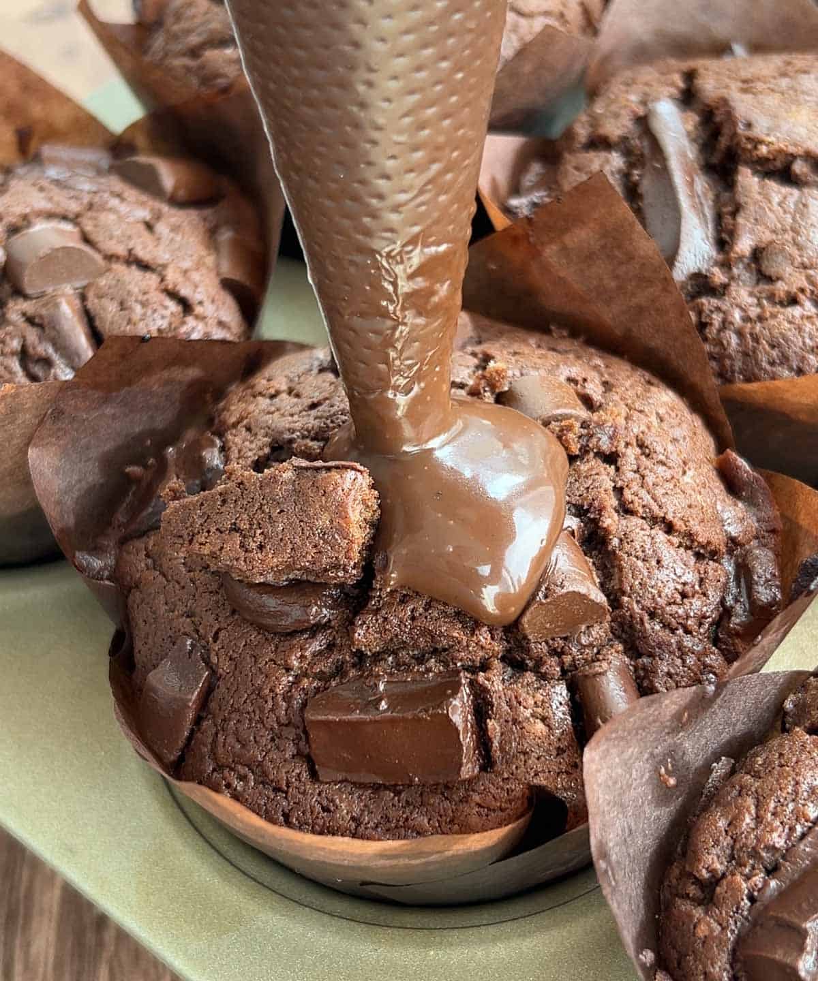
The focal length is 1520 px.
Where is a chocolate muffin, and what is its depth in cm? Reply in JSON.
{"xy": [417, 664], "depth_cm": 17.1}
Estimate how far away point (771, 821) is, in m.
0.16
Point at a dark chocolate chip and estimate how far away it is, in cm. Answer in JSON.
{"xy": [675, 195], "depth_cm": 21.6}
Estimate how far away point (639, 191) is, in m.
0.22
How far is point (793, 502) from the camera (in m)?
0.19
